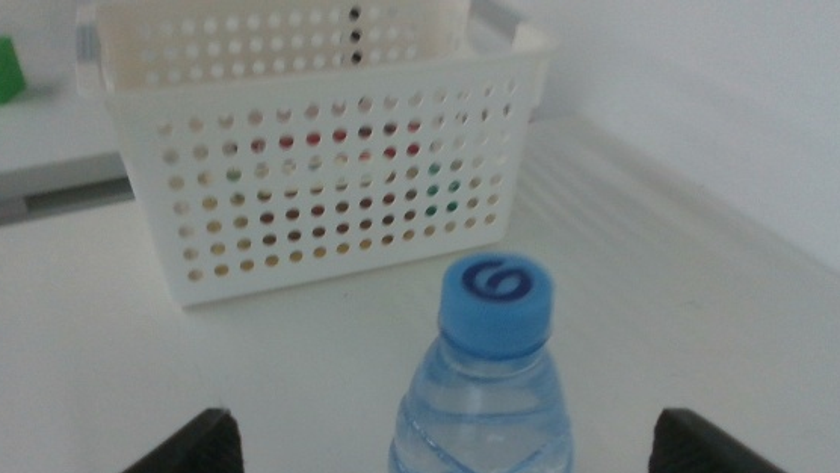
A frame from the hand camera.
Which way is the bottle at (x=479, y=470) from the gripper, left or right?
right

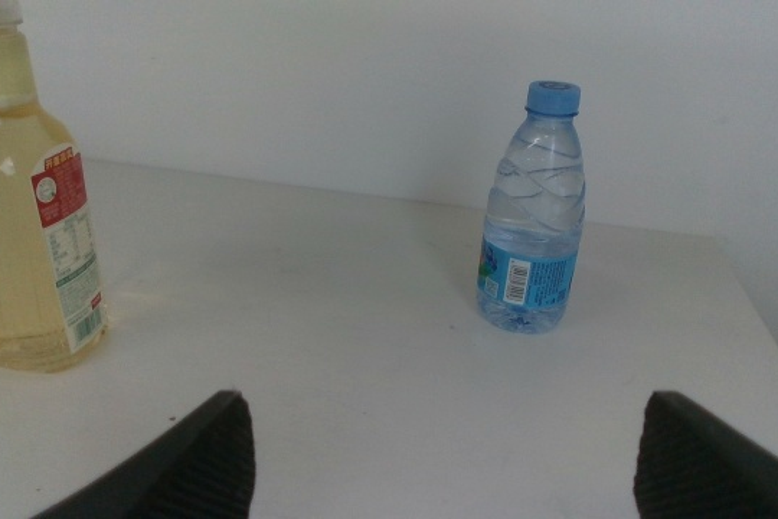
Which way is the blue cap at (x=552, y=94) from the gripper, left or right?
right

